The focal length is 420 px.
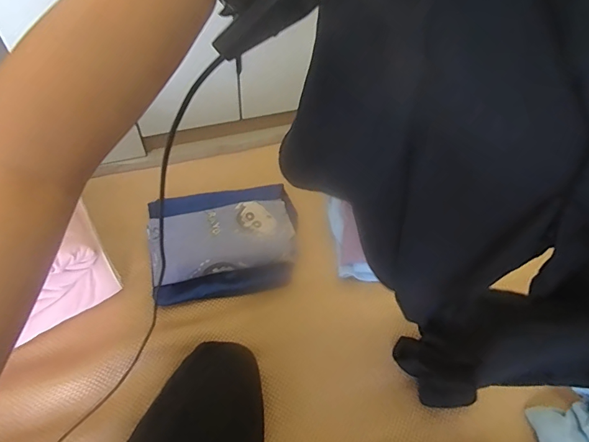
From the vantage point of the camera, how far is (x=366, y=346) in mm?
825

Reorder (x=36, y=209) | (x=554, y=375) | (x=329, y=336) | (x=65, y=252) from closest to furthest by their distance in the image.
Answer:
(x=36, y=209), (x=554, y=375), (x=65, y=252), (x=329, y=336)

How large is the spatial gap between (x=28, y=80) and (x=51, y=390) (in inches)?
26.88

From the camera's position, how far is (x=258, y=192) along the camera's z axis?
3.206ft

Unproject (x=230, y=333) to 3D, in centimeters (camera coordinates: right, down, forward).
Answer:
(-12.7, 22.3, 83.3)

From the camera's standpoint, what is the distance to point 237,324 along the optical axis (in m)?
0.840

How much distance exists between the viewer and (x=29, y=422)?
2.272ft

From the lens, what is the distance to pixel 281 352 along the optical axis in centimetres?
82.8

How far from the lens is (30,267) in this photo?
9.48 inches

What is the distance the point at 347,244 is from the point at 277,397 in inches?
13.43

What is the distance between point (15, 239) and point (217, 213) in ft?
2.290

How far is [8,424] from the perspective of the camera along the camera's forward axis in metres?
0.684

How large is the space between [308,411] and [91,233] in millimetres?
522

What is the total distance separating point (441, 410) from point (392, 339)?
0.476ft

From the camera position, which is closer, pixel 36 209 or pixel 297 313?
pixel 36 209

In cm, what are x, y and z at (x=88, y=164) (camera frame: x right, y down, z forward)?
(-12.8, -3.5, 26.1)

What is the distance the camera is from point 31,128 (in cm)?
22.8

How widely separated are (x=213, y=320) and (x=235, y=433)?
25.0 centimetres

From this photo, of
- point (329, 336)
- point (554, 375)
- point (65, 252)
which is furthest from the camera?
point (329, 336)

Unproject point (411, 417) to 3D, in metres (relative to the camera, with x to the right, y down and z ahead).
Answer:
(0.207, 0.347, 0.741)

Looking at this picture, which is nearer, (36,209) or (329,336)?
(36,209)

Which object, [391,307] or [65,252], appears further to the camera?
[391,307]

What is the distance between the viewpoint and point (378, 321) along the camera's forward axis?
0.845 meters
